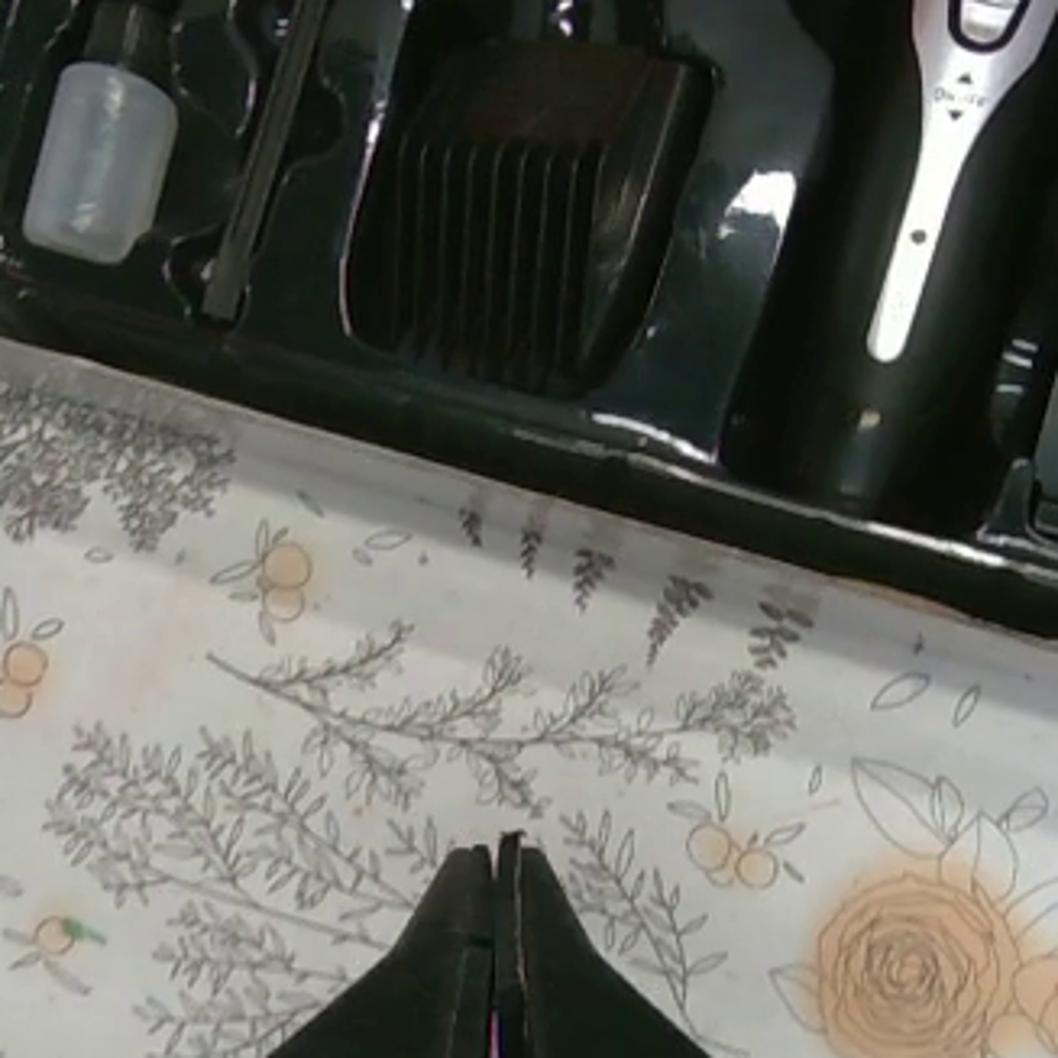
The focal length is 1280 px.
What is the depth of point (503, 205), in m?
0.21
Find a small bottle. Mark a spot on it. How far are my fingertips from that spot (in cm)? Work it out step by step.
Where the fingertips would meet: at (497, 877), depth ≈ 14.9 cm
Small bottle: at (108, 147), depth ≈ 21.6 cm
Forward = object depth - fingertip depth = 21.6 - 14.9 = 6.7 cm
Right of the fingertips ≈ -6.7 cm
Down from the fingertips ≈ -11.6 cm
Straight-line distance = √(forward² + right² + down²) = √(6.7² + (-6.7)² + (-11.6)²) = 15.0 cm
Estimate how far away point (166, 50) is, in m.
0.22
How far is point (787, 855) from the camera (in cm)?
25.9
